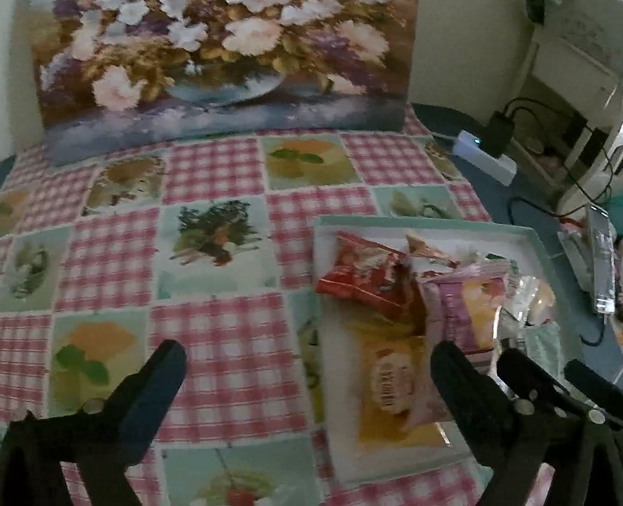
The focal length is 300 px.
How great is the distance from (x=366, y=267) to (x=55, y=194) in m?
0.430

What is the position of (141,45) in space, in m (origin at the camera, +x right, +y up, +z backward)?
(-0.225, 0.280, -0.282)

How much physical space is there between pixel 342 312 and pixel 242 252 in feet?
0.366

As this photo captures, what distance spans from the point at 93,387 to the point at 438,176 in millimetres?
474

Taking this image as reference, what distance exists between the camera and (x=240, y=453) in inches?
7.08

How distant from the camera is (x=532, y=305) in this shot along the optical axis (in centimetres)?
24.5

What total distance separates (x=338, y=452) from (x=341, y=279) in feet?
0.441

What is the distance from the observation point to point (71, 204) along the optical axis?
0.299 m

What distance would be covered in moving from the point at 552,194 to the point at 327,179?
0.450 m

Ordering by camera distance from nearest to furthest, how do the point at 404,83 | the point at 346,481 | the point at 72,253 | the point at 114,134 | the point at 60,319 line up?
1. the point at 346,481
2. the point at 60,319
3. the point at 72,253
4. the point at 114,134
5. the point at 404,83

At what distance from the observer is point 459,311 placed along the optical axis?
13.9cm

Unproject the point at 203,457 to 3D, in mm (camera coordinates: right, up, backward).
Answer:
(-79, -151, -174)

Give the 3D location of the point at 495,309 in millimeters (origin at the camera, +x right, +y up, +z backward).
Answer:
(101, -30, -140)

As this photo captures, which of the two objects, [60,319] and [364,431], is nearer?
[364,431]

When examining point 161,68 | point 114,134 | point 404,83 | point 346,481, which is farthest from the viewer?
point 404,83

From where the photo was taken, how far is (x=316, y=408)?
0.207m

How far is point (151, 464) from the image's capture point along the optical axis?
0.530 feet

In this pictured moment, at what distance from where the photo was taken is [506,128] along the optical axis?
0.356m

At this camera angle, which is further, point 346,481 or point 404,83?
point 404,83

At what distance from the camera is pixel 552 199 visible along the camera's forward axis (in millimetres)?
419

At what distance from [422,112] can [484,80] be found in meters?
0.187

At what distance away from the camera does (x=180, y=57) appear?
31.1 centimetres

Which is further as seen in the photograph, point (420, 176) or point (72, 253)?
point (420, 176)
